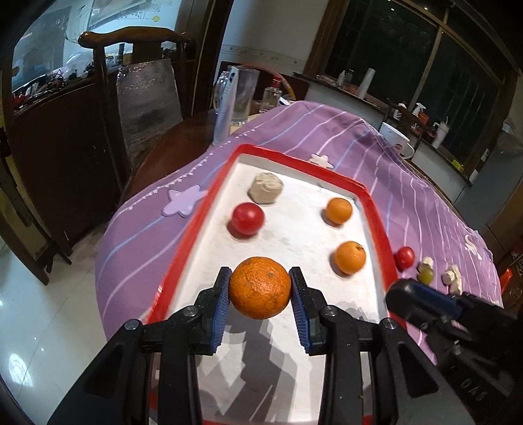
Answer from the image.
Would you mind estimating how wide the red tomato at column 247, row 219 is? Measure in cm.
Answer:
3.1
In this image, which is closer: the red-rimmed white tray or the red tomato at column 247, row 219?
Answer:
red-rimmed white tray
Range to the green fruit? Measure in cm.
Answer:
20.2
